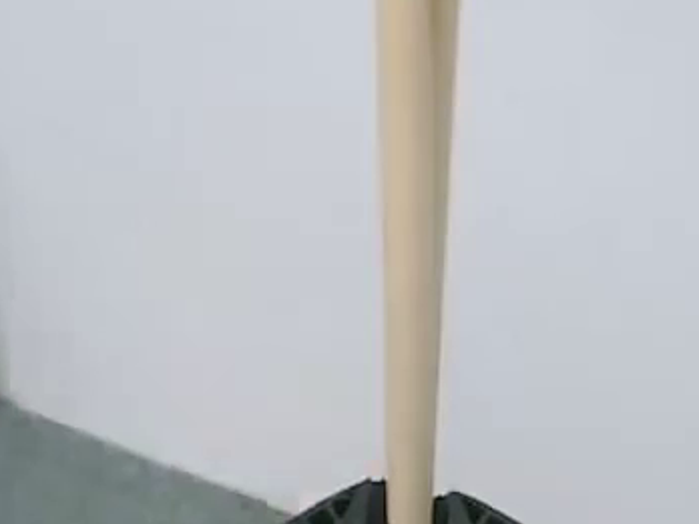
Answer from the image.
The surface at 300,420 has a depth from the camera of 51.0 centimeters.
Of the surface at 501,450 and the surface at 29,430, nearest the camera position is the surface at 501,450.
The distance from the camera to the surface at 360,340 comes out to 46.5 centimeters.
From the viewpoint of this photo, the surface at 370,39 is 39.7 centimeters away.
